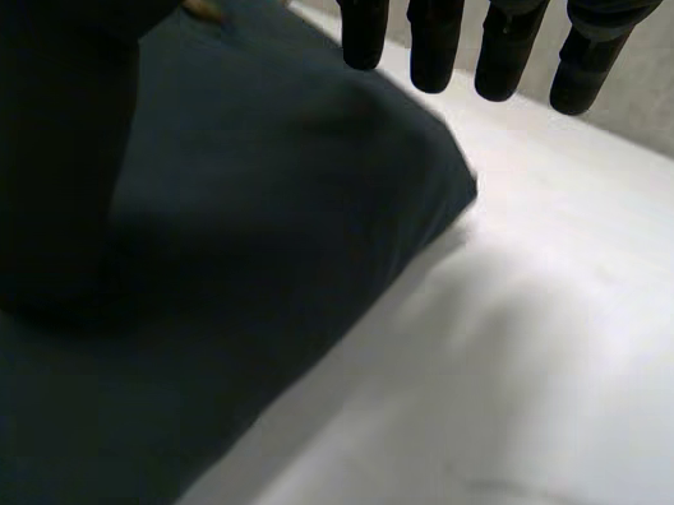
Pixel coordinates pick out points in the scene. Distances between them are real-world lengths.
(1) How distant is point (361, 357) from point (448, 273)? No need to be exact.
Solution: 0.08 meters
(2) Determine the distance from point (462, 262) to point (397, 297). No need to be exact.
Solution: 0.05 meters
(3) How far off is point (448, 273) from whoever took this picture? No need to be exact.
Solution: 0.24 meters
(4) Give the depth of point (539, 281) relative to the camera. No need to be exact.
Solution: 0.25 meters
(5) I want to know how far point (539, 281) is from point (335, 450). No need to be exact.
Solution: 0.15 meters
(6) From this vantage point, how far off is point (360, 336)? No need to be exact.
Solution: 0.19 meters
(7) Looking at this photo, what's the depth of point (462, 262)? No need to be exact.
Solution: 0.25 meters
